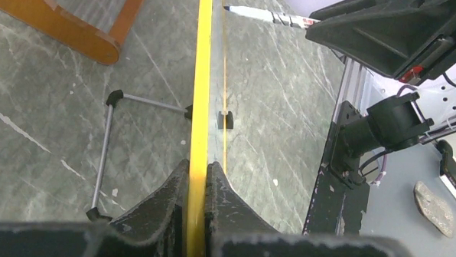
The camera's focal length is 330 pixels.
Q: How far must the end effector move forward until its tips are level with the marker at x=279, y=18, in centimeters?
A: Close to 16.1 cm.
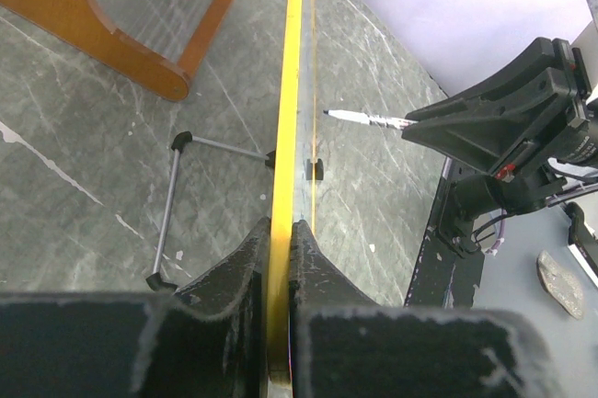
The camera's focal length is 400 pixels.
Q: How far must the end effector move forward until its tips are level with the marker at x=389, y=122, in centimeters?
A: Close to 17.4 cm.
